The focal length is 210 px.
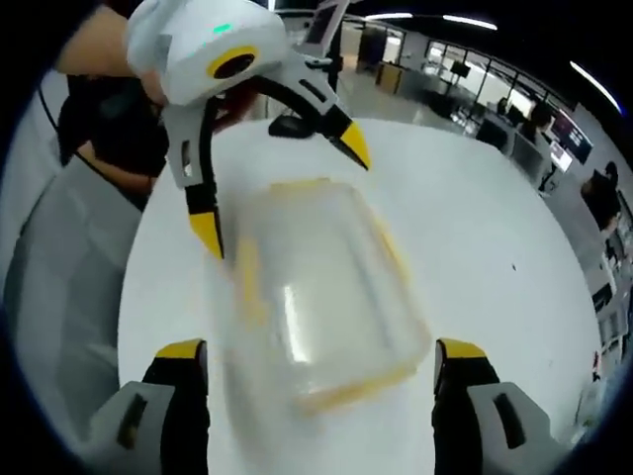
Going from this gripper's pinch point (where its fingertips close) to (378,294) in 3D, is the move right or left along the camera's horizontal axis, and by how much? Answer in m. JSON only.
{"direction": "right", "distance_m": 0.050}

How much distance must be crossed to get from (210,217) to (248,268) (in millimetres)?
82

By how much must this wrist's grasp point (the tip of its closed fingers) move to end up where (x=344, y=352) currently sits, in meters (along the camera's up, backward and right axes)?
(-0.044, -0.044, 0.012)

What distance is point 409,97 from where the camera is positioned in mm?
3354

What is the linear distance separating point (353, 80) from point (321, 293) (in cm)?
512.8

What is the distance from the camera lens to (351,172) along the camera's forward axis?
32.6 centimetres

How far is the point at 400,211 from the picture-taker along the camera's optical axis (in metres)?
0.28

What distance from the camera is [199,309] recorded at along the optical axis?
0.594 feet

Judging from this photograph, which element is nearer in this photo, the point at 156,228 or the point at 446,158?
the point at 156,228

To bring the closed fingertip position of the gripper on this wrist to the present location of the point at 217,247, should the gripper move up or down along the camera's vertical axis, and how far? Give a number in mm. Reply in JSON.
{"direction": "up", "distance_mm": 52}

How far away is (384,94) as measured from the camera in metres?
3.31

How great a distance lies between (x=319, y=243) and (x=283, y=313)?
8.9cm

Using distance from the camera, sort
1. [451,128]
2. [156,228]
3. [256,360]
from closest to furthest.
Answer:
[256,360]
[156,228]
[451,128]

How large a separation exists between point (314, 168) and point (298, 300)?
0.710 ft

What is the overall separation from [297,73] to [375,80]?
573.7cm

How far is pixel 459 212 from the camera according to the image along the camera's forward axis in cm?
30.0

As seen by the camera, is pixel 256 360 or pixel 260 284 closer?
pixel 256 360

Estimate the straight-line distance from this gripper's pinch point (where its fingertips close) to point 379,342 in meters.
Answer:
0.08

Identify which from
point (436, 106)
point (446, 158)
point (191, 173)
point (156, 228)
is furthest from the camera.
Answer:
point (436, 106)

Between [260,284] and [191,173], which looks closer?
[191,173]

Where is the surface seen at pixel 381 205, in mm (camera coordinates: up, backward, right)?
(54, -286, 88)

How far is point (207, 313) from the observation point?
0.18 m

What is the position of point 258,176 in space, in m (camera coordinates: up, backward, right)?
(0.104, -0.304, -0.094)

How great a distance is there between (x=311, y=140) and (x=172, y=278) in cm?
34.6

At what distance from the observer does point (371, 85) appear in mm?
3628

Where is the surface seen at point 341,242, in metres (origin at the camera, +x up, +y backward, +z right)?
(0.000, -0.242, 0.026)

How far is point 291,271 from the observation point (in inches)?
8.48
